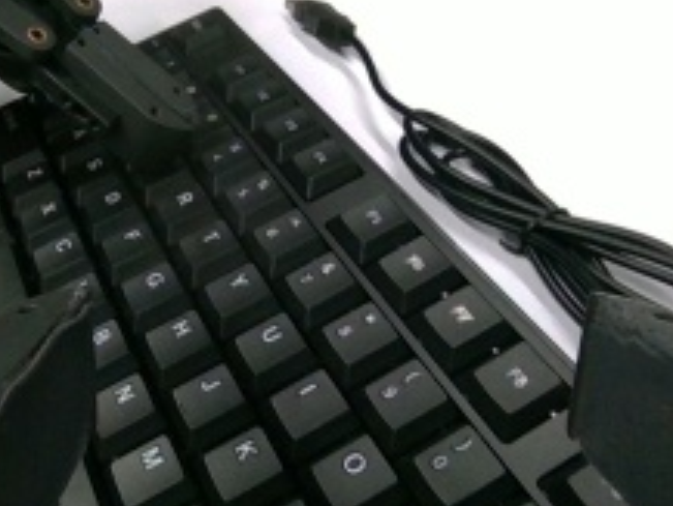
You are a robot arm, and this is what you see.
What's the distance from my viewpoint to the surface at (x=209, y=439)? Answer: Maybe 14.9 cm.
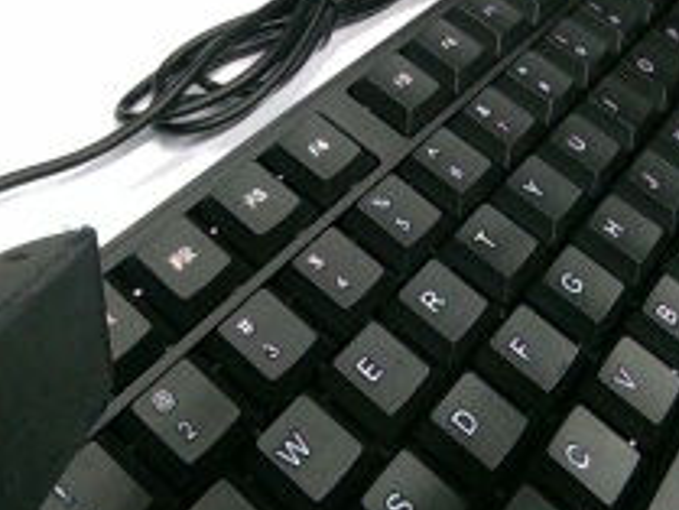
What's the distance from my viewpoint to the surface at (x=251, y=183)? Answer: Maybe 14.4 cm.
